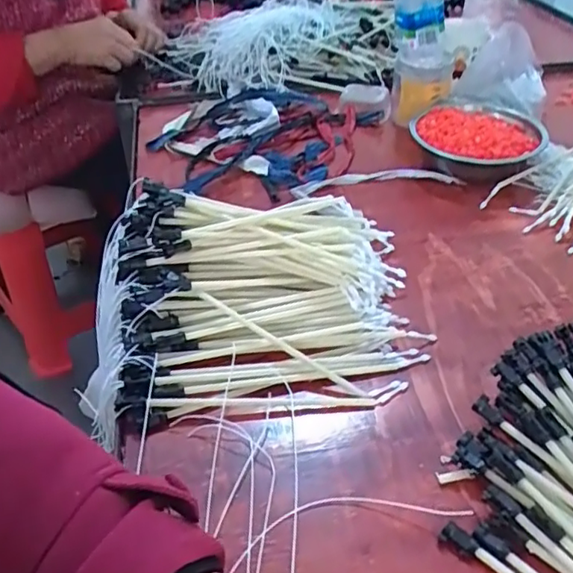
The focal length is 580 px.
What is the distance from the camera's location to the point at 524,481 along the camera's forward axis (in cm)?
37.6

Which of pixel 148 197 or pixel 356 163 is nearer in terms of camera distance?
pixel 148 197

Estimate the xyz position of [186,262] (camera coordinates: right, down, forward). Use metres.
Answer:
(-0.088, -0.021, 0.504)

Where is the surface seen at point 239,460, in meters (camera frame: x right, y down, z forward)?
(-0.034, 0.127, 0.419)

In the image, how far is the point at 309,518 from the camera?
386mm

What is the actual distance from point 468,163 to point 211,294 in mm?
370

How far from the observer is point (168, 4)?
4.350ft

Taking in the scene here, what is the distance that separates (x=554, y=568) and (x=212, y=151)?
59.4 cm

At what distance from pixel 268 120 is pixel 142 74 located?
386 millimetres

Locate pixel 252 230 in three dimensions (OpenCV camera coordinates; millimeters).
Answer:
(-30, -51, 517)

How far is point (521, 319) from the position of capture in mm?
529

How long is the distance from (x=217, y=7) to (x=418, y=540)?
1.090 metres

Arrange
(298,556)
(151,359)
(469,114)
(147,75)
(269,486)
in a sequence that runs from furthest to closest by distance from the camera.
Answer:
(147,75)
(469,114)
(151,359)
(269,486)
(298,556)

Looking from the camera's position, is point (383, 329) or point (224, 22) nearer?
point (383, 329)

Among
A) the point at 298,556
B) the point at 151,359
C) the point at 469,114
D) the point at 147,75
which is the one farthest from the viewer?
the point at 147,75

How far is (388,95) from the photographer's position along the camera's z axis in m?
0.859

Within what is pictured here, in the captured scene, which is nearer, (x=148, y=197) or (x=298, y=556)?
(x=298, y=556)

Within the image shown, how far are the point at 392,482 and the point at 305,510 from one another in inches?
2.57

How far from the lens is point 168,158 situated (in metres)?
0.810

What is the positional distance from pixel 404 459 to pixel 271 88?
2.155ft

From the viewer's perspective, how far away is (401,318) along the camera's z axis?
52.1 cm

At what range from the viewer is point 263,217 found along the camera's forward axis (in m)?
0.525

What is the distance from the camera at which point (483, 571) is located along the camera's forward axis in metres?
0.353
